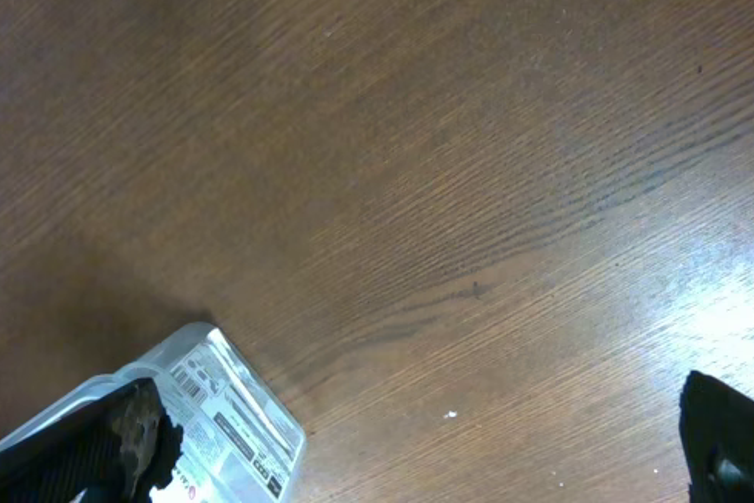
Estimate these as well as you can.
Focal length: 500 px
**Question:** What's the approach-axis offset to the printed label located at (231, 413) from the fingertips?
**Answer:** 13 centimeters

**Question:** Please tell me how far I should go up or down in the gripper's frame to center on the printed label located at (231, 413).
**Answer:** 13 centimeters down

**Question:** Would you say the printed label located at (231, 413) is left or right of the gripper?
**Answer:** Left

